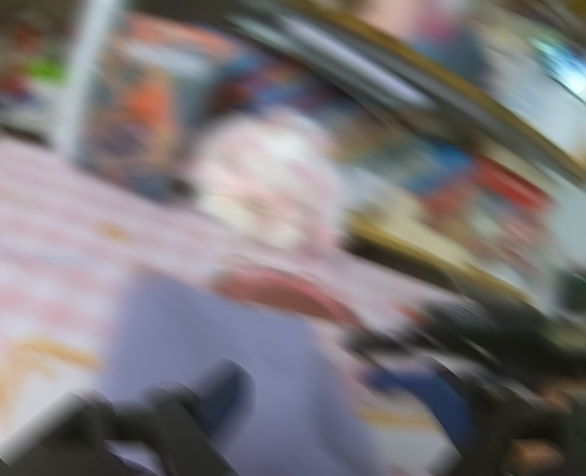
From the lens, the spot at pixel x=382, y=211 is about 67.0 cm away.
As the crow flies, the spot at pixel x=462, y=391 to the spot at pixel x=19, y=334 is 31.0 cm.
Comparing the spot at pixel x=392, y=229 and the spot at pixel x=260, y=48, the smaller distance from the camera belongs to the spot at pixel x=260, y=48.
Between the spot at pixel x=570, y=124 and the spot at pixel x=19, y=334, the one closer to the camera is the spot at pixel x=19, y=334.
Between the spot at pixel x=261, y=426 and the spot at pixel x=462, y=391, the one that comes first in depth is the spot at pixel x=462, y=391.
